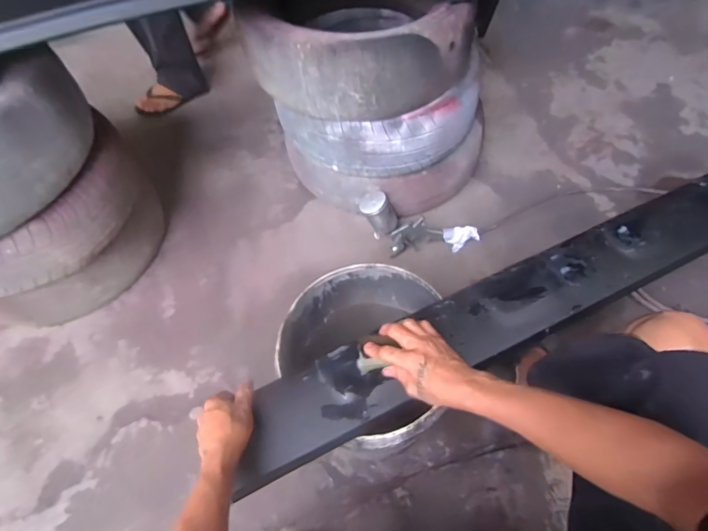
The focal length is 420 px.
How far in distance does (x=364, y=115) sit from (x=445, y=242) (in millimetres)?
441

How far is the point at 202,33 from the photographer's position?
1441mm

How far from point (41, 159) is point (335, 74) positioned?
0.557m

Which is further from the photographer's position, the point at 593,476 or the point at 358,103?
the point at 358,103

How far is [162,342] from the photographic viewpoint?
1085mm

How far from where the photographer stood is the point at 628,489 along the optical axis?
0.392 m

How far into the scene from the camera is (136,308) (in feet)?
3.688

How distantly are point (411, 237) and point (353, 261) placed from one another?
19.5 cm

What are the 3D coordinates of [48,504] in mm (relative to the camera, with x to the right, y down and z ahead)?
(-641, 506, 913)

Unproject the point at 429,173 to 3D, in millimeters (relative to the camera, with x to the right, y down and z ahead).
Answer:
(205, -247, 1114)

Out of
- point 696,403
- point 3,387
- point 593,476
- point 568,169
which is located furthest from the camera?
point 568,169

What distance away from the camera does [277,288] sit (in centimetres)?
119.4

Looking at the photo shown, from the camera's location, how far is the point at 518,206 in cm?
132.4

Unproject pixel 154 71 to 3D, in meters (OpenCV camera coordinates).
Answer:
(-0.660, -0.645, 1.462)

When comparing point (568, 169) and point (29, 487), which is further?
point (568, 169)

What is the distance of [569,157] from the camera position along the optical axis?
4.458 feet

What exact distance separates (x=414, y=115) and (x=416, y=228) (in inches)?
11.86

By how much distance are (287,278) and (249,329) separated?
194 mm

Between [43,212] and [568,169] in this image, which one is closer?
[43,212]

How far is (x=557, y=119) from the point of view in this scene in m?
1.397

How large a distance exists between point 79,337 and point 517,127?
1.446 m

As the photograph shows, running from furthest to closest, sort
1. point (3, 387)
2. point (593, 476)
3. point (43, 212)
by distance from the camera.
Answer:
point (3, 387) > point (43, 212) > point (593, 476)

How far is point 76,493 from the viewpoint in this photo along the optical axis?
917mm
